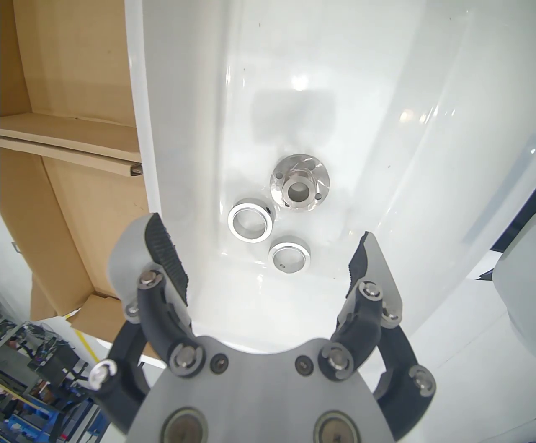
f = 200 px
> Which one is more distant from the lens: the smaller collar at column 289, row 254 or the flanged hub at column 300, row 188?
I'd go with the smaller collar.
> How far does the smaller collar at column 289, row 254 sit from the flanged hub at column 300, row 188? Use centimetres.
That's roughly 8.7 centimetres.
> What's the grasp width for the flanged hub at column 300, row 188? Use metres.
I'd say 0.055 metres.
